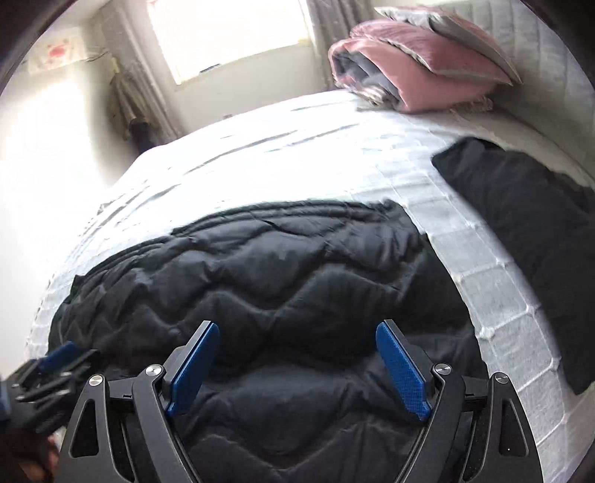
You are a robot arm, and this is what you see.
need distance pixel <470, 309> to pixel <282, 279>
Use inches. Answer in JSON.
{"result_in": 6.9}
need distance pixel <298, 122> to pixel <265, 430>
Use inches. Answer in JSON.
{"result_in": 31.5}
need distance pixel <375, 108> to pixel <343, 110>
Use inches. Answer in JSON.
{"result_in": 4.7}
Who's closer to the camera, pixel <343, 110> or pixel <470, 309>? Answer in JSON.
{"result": "pixel <470, 309>"}
